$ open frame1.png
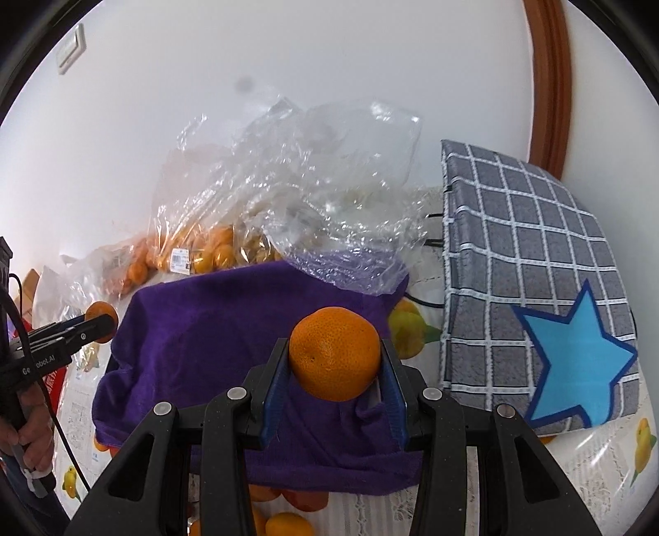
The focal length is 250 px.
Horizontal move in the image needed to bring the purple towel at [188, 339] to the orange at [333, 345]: right.
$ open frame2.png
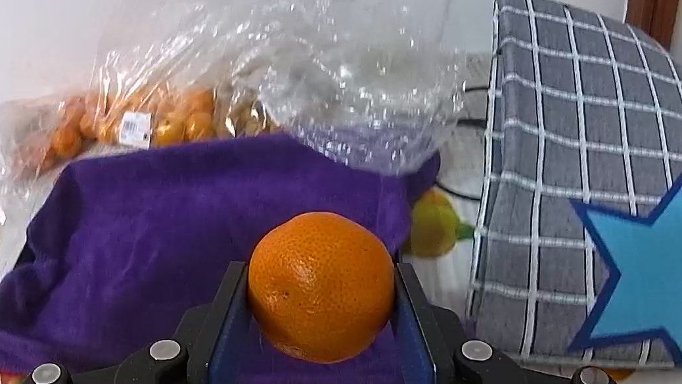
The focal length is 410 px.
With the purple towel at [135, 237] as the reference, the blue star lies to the right in the picture.
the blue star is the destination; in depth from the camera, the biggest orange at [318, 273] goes farther
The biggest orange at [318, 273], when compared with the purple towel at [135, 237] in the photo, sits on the right.
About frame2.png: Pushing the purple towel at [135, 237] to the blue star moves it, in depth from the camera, closer
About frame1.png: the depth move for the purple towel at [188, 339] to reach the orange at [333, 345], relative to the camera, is closer
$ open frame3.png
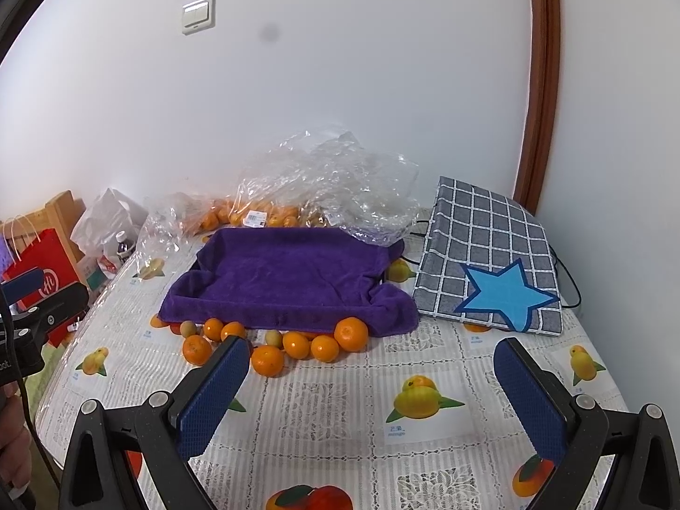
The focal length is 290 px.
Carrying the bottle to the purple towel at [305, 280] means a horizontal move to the right in the frame.
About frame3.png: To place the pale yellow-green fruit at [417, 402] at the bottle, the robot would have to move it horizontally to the left in the image.
